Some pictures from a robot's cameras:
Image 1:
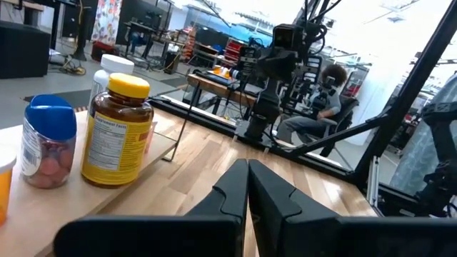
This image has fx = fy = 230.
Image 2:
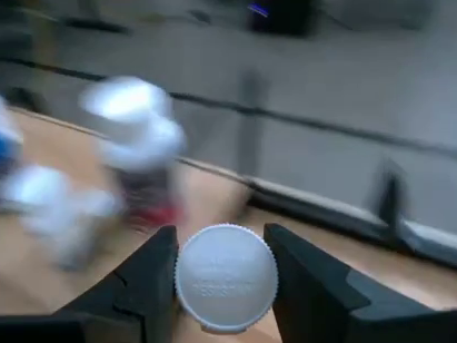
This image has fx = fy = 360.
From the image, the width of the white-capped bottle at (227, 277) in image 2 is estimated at 2.6 centimeters.
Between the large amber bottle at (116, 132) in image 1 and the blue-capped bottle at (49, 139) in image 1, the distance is 6.5 centimeters.
